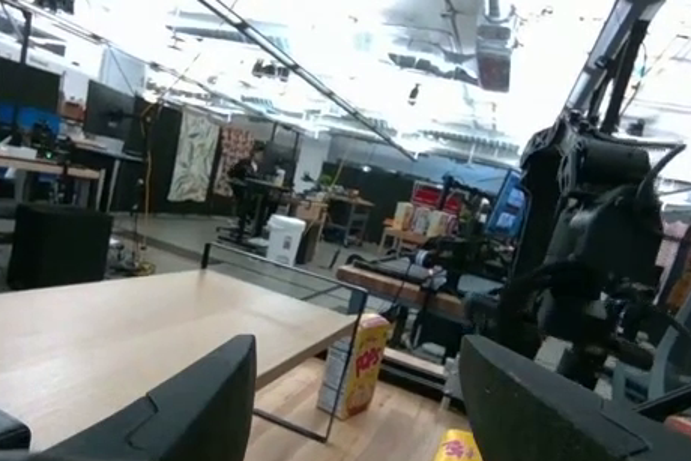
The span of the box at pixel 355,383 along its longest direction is 5.3 in.
